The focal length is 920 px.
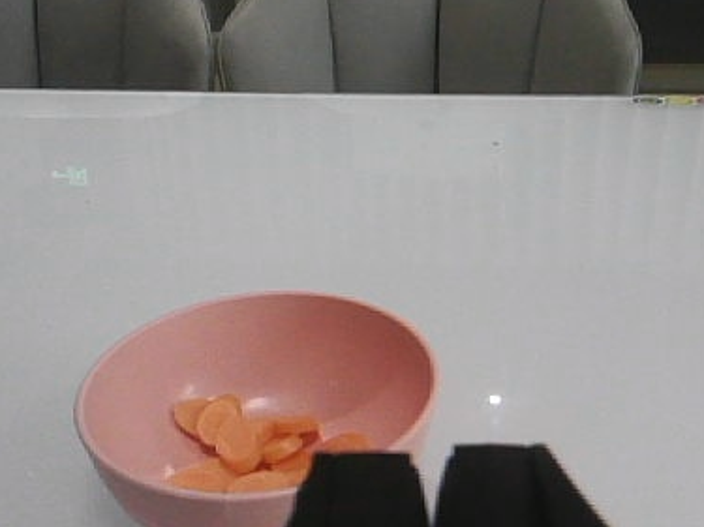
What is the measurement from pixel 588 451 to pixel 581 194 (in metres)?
0.28

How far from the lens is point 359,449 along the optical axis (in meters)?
0.37

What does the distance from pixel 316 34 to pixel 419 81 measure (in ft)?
0.43

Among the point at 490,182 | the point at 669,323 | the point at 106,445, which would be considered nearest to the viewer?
the point at 106,445

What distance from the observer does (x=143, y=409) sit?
1.239 feet

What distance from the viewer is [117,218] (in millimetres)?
624

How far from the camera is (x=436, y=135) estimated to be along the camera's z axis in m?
0.74

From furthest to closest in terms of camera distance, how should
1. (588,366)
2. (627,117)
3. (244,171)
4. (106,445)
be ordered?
(627,117)
(244,171)
(588,366)
(106,445)

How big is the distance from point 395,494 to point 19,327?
433 millimetres

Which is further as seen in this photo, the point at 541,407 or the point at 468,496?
the point at 541,407

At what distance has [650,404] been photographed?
0.41 m

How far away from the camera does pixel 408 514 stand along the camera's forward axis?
105 millimetres

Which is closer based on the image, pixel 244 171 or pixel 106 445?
pixel 106 445

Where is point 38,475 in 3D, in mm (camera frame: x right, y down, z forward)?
(-129, 88, 395)

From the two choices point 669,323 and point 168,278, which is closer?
point 669,323

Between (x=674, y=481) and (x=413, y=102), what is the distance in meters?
0.52

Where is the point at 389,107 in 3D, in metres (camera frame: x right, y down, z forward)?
(0.033, -0.137, 0.806)

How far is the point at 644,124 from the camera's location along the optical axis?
73.3 centimetres

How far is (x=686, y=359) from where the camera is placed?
44.1 cm

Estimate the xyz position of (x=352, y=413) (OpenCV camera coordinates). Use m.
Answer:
(0.000, 0.065, 0.398)

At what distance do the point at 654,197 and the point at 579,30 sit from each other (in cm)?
39.4

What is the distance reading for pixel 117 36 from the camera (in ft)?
3.58

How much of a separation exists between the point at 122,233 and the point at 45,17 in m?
0.63
